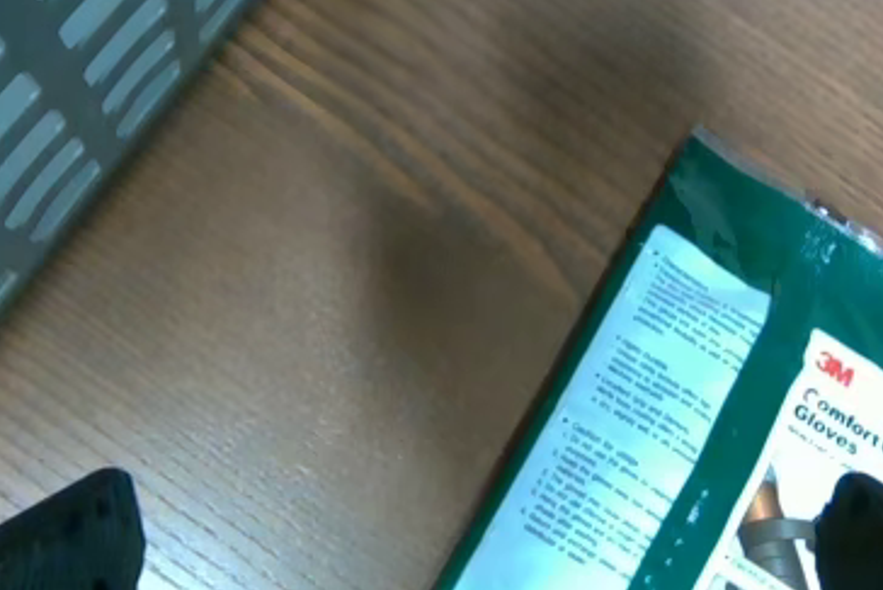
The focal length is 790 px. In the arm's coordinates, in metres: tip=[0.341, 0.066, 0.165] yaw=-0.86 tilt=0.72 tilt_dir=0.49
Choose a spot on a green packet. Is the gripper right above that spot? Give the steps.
Green packet: at (765, 370)
Going straight down, the gripper lands at: (368, 464)
Gap right in the picture ≈ 0.137 m
Gap up in the picture ≈ 0.032 m
Picture right, in the arm's axes = (cos(yaw), sin(yaw)) = (cos(-0.86), sin(-0.86)) = (0.652, -0.758)
Picture up, in the arm's axes = (-sin(yaw), cos(yaw)) = (0.758, 0.652)
Move = gap right × picture right + gap up × picture up = 0.137 × (0.652, -0.758) + 0.032 × (0.758, 0.652) = (0.114, -0.083) m
Target = tip + move = (0.341, 0.066) + (0.114, -0.083) = (0.455, -0.017) m
Length of the move = √(0.114² + (-0.083)²) = 0.141 m
Lined up (within 0.02 m)? 0.141 ≥ 0.02, so no
